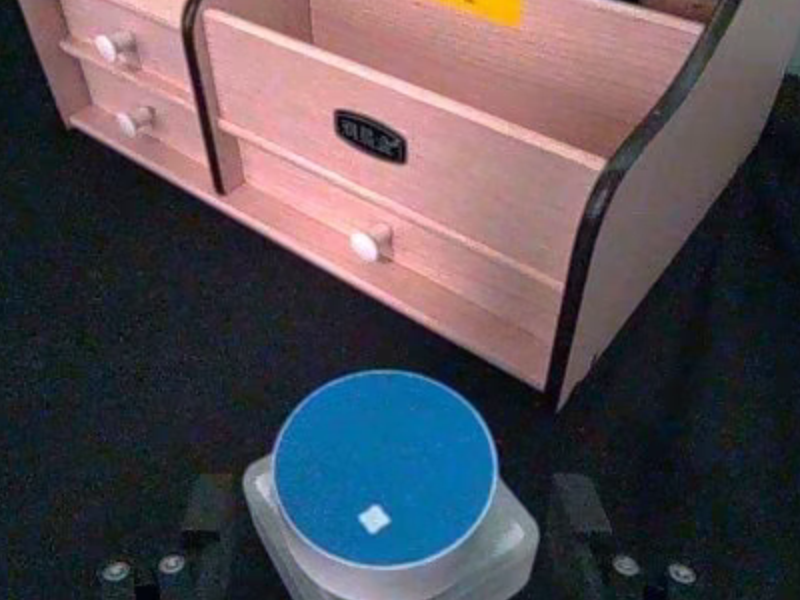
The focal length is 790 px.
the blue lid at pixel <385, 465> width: 52 mm
